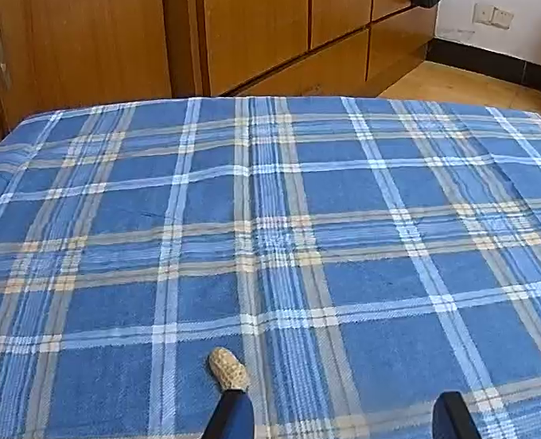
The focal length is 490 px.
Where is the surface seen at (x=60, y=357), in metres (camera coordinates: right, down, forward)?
(-0.114, 0.069, 0.237)

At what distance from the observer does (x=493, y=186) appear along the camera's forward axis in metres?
0.348

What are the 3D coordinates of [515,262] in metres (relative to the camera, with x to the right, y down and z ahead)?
(0.153, 0.025, 0.279)

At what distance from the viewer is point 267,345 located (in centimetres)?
23.8

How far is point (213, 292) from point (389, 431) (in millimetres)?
124

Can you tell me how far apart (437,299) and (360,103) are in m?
0.264

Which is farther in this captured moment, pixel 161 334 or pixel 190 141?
pixel 190 141

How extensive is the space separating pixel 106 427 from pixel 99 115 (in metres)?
0.348

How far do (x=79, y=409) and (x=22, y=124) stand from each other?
0.377 metres

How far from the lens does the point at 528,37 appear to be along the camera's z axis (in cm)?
189.1

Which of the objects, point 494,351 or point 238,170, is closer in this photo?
point 494,351

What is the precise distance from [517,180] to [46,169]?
0.391 meters

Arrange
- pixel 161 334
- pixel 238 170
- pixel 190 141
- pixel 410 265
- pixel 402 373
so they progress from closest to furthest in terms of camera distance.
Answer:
1. pixel 402 373
2. pixel 161 334
3. pixel 410 265
4. pixel 238 170
5. pixel 190 141

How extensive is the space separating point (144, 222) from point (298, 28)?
3.196 feet

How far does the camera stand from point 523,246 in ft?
0.957

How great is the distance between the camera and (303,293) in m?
0.266

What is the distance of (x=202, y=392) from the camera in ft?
0.715

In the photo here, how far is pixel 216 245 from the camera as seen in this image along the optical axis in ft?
0.995

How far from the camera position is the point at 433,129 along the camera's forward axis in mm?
425

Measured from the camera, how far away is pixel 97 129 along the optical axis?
45.0cm

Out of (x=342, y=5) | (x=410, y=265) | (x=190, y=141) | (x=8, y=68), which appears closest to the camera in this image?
(x=410, y=265)

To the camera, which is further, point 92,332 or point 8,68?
point 8,68

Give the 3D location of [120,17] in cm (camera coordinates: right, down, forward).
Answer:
(-27.9, -36.5, 80.6)
